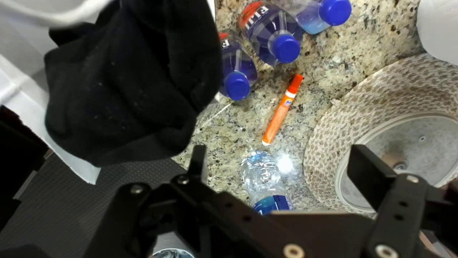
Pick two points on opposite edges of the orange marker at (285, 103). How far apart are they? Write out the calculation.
True span ≈ 13.0 cm
Endpoints: (264, 145), (300, 75)
Apparent span = √((300 − 264)² + (145 − 75)²) = 79 px
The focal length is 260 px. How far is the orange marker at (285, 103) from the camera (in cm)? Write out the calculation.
Depth = focal length × true span ÷ apparent span = 260 × 13.0 ÷ 79 = 42.8 cm
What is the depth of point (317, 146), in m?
0.476
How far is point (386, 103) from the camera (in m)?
0.441
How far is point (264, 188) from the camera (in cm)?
41.0
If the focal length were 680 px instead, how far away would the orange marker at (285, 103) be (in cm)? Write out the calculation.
Depth = focal length × true span ÷ apparent span = 680 × 13.0 ÷ 79 = 111.9 cm
